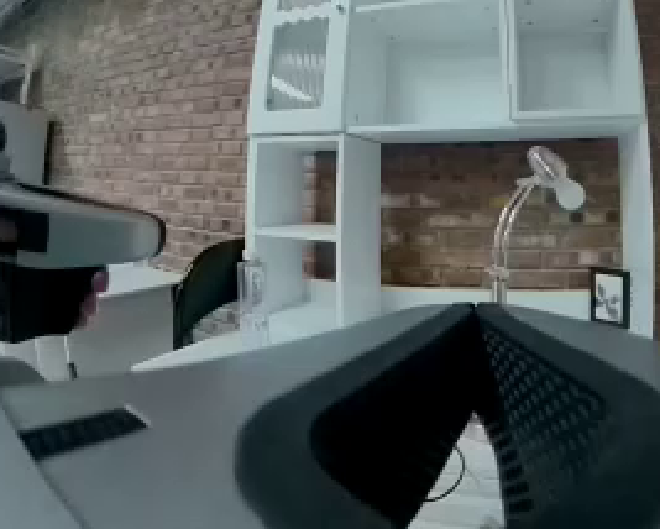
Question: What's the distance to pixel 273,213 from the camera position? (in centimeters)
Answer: 110.9 cm

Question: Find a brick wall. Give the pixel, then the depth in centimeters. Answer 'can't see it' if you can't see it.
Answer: 428,221, 112.2 cm

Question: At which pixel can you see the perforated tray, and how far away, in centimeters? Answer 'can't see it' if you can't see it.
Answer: can't see it

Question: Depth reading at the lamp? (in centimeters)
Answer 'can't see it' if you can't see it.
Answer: 50.4 cm

